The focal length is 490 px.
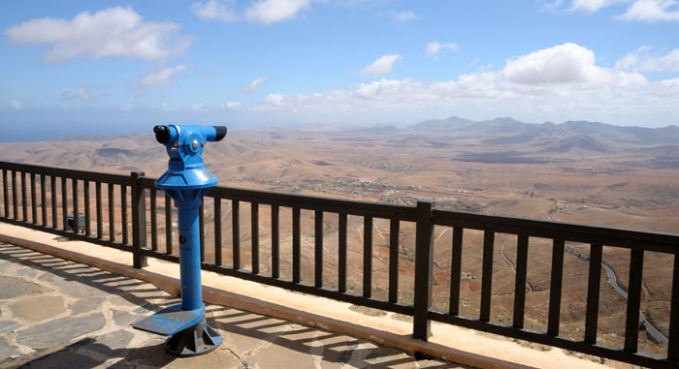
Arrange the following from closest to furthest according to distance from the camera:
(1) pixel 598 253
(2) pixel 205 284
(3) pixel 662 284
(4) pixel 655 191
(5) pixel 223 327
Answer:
1. (1) pixel 598 253
2. (5) pixel 223 327
3. (2) pixel 205 284
4. (3) pixel 662 284
5. (4) pixel 655 191

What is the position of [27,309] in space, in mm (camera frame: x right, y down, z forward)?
(-2697, 1082, 4242)

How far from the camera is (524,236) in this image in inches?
130

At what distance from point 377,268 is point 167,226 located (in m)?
17.6

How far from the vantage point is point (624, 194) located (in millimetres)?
72188

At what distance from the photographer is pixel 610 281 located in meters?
20.8

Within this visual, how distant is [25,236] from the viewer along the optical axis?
6488mm

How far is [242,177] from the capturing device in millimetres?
79562

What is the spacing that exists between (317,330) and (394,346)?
2.11 ft

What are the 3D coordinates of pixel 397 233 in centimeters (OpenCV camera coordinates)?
(44, 38, 378)

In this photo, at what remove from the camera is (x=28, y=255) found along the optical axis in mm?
5883

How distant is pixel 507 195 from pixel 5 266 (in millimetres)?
70089

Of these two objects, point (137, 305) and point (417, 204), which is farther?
point (137, 305)

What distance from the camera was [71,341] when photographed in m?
3.66

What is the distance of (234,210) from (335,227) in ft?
102

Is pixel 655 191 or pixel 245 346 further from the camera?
pixel 655 191

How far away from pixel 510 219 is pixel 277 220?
6.24ft

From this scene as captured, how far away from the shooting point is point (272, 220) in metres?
4.27

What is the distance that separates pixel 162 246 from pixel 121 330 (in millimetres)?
16572

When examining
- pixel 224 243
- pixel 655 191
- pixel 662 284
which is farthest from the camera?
pixel 655 191

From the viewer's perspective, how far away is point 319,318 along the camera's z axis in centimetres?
400

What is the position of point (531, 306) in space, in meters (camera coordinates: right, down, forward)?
(5.83, 3.72, 14.92)
